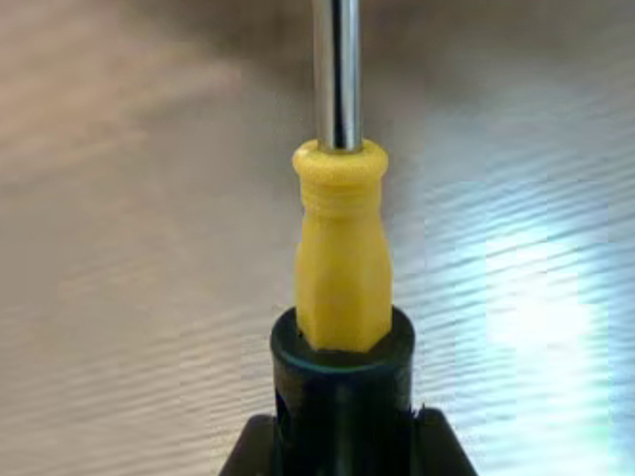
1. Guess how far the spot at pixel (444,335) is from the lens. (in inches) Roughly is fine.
8
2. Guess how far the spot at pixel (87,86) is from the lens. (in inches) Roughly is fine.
8
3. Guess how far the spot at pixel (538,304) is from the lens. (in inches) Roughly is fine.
8
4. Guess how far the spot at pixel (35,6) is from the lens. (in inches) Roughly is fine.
8
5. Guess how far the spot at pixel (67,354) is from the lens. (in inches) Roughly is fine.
10
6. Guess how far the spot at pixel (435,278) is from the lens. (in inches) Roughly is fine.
8
